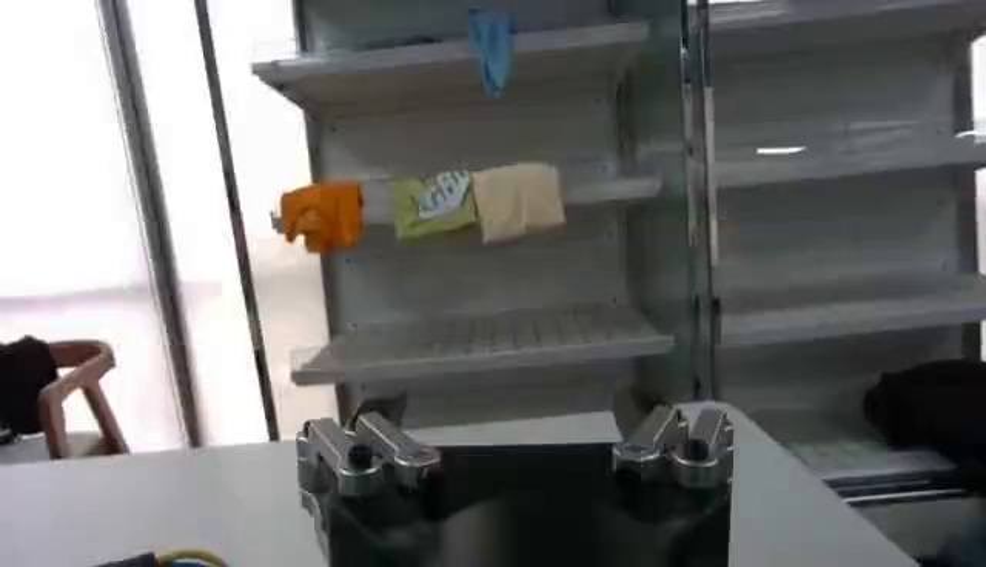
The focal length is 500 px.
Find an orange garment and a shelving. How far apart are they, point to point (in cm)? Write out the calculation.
Orange garment: pixel (324, 205), depth ≈ 111.3 cm
Shelving: pixel (552, 335), depth ≈ 126.8 cm
Difference across the image ≈ 60.2 cm
Depth difference = 126.8 − 111.3 = 15.5 cm
Straight-line distance = √(difference across the image² + depth difference²) = √(60.2² + 15.5²) = 62.2 cm
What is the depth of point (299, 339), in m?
1.802
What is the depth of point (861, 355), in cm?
154.9
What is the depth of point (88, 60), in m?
1.713
